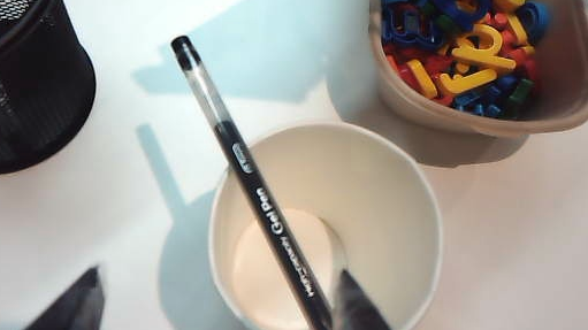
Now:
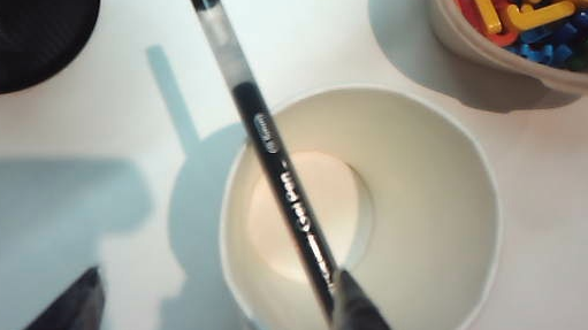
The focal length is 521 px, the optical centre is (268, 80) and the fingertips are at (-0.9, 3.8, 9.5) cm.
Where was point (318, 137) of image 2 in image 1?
[290, 188]
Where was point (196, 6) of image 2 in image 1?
[182, 66]
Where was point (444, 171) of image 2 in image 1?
[395, 195]
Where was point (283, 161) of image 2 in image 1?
[258, 180]
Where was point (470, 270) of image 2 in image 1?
[421, 271]
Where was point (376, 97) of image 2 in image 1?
[334, 133]
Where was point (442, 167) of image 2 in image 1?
[392, 192]
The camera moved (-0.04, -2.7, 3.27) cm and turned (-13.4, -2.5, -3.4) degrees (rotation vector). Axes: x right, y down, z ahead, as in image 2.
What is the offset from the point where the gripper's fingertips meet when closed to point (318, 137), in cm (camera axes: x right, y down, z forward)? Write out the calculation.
In image 1: (290, 188)
Lens distortion: small
Without the rotation = (290, 188) rotated by (13.4, 2.5, 3.4) degrees = (309, 67)
Disparity in y = 67 − 137 = -70 px
Pixels from centre = 67 − 80 = -13 px
Depth = (focal length × move down − pixels from centre × move ahead) / disparity = (521 × (-2.7) − (-13) × 3.27) / (-70) = (-1406.7 − (-42.51)) / (-70) = -1364.19 / (-70) = 19.5 cm
Right of the camera = (x − centre x) × depth / focal length = (318 − 268) × 19.5 / 521 = 1.9 cm
Down from the camera = (y − centre y) × depth / focal length = (137 − 80) × 19.5 / 521 = 2.1 cm
From the fingertips = (right, down, depth) − fingertips = (1.9, 2.1, 19.5) − (-0.9, 3.8, 9.5) = (2.8, -1.7, 10.0) cm
Between the fingers? no
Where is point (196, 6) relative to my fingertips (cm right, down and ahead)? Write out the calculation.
In image 1: (182, 66)
Lens distortion: small
Without the rotation = (182, 66) rotated by (13.4, 2.5, 3.4) degrees = (207, -63)
Disparity in y = -63 − 6 = -69 px
Pixels from centre = -63 − 80 = -143 px
Depth = (focal length × move down − pixels from centre × move ahead) / disparity = (521 × (-2.7) − (-143) × 3.27) / (-69) = (-1406.7 − (-467.61)) / (-69) = -939.09 / (-69) = 13.6 cm
Right of the camera = (x − centre x) × depth / focal length = (196 − 268) × 13.6 / 521 = -1.9 cm
Down from the camera = (y − centre y) × depth / focal length = (6 − 80) × 13.6 / 521 = -1.9 cm
From the fingertips = (right, down, depth) − fingertips = (-1.9, -1.9, 13.6) − (-0.9, 3.8, 9.5) = (-1.0, -5.7, 4.1) cm
Between the fingers? no
